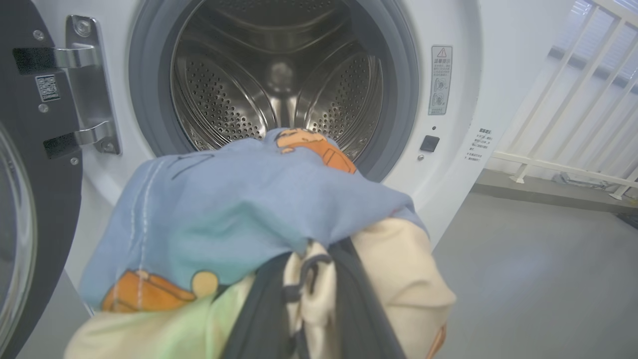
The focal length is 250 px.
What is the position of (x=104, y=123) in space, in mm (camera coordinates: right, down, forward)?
(-226, -53, 255)

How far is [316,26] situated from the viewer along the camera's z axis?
1.610 ft

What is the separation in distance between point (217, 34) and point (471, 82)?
1.573 feet

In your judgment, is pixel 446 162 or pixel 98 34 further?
pixel 446 162

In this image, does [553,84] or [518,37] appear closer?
[518,37]

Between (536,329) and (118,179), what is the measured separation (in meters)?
0.989

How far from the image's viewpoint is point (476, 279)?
750mm

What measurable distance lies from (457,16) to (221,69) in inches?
17.62

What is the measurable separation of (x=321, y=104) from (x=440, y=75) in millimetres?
321

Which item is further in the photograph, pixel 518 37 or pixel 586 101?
pixel 586 101

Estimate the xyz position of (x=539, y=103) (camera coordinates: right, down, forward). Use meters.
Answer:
(1.126, -0.352, 1.204)

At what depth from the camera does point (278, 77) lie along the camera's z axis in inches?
21.93

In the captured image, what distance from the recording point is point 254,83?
0.556 metres

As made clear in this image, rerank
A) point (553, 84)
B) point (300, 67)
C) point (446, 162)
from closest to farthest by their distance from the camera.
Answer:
point (446, 162) → point (300, 67) → point (553, 84)

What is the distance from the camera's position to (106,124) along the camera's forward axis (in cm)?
25.7

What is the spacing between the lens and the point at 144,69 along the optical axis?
0.785 feet

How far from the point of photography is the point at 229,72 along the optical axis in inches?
20.84

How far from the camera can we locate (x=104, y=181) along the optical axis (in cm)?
28.4

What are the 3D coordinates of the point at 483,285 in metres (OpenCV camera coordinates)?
(0.504, 0.344, 0.734)

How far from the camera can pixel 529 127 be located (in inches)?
50.56

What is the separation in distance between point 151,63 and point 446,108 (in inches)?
13.36

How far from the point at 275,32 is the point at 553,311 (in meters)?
1.072

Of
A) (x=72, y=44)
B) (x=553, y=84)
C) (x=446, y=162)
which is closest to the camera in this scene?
(x=72, y=44)
